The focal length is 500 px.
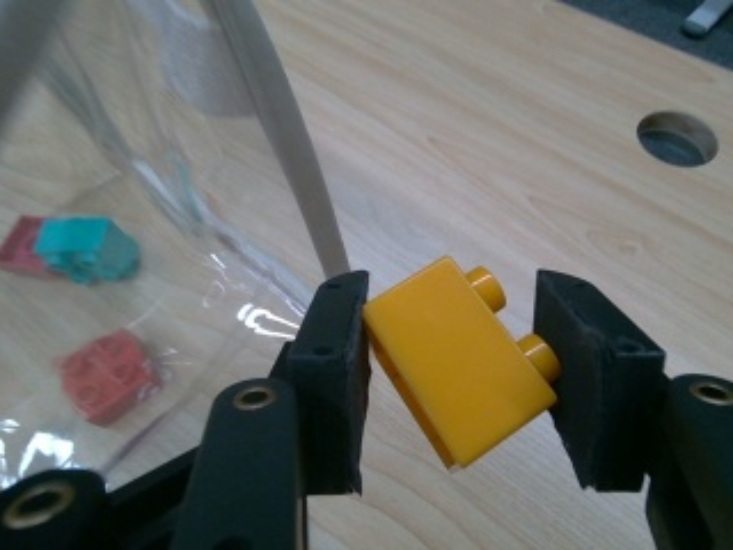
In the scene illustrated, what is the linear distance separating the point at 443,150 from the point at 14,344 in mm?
255

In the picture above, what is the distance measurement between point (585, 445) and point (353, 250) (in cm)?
20.9

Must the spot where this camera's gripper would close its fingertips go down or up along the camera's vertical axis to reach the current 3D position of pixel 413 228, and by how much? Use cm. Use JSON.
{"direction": "up", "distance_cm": 3.3}

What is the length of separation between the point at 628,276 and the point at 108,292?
0.277 m

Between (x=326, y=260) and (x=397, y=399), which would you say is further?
(x=397, y=399)

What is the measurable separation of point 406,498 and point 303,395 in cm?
15.8

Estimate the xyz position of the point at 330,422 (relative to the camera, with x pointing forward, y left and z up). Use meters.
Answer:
(0.075, 0.005, -0.022)

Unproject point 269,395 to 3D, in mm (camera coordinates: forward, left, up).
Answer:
(71, 13, -17)

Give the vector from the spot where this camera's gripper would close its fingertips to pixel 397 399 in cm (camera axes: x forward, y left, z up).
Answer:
(12.0, 0.4, -5.1)

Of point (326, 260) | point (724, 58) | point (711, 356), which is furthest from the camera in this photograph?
point (724, 58)

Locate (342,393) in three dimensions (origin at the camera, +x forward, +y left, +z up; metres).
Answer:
(0.073, 0.003, -0.017)

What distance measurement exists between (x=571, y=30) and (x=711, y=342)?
0.254 m

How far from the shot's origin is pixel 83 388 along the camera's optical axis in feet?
0.748

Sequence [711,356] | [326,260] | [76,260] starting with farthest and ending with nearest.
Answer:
[76,260] → [711,356] → [326,260]

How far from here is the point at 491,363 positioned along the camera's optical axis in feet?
0.280

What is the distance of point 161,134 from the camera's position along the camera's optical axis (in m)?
0.336

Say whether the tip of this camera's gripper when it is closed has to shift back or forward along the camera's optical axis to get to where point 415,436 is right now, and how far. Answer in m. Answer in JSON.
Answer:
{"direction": "forward", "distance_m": 0.111}

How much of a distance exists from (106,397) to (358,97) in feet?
0.770

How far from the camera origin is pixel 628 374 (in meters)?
0.068

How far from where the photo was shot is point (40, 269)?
0.917 ft

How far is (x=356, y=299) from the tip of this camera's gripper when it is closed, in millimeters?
27

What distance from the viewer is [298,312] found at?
0.259 meters

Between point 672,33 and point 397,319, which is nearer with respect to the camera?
point 397,319

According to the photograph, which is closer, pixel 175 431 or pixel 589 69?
pixel 175 431

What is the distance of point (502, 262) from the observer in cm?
26.4

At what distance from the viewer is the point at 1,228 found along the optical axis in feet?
1.008

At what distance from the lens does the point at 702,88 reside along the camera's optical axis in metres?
0.320
